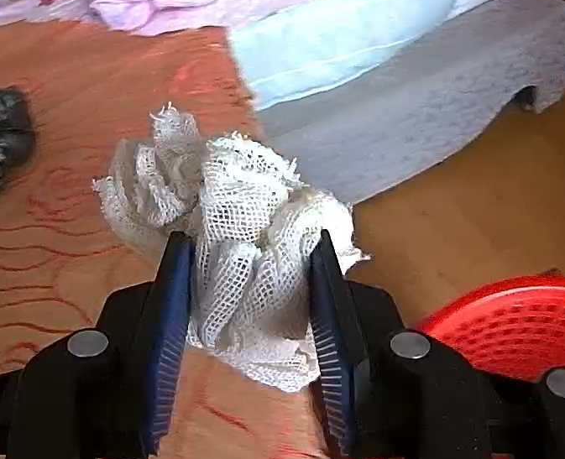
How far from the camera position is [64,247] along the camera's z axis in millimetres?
270

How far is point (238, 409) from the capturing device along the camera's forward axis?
210 mm

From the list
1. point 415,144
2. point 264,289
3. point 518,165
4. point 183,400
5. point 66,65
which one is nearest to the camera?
point 264,289

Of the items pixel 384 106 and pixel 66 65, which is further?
pixel 384 106

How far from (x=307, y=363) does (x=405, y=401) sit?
0.052 metres

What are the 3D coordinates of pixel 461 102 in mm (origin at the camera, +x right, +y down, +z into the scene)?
(356, -237, 955)

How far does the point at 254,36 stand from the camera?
782mm

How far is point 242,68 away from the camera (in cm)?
80.6

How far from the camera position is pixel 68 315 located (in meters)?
0.242

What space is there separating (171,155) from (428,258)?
2.907 feet

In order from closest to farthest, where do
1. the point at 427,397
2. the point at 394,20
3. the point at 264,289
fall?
the point at 427,397
the point at 264,289
the point at 394,20

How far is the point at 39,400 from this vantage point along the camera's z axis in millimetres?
67

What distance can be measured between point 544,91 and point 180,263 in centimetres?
120.3

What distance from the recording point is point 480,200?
1.022 meters

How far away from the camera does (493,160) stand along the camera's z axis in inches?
42.50

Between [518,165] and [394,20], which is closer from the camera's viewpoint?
[394,20]

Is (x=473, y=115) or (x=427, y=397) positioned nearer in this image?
(x=427, y=397)

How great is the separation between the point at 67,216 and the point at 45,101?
0.426ft

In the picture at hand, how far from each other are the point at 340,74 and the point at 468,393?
2.841 ft

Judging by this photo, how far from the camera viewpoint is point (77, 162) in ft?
1.027

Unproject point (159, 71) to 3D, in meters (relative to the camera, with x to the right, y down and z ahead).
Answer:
(-0.093, -0.118, 0.372)

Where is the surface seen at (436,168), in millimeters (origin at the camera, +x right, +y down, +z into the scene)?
(334, -124, 1084)

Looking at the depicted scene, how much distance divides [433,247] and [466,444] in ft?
3.104
